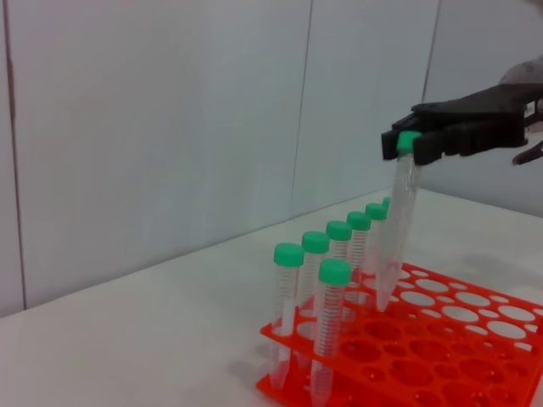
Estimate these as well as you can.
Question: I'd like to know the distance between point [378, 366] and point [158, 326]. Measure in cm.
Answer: 20.7 cm

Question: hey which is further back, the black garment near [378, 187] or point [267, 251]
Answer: I can't spot any black garment.

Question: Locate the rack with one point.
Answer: [441, 338]

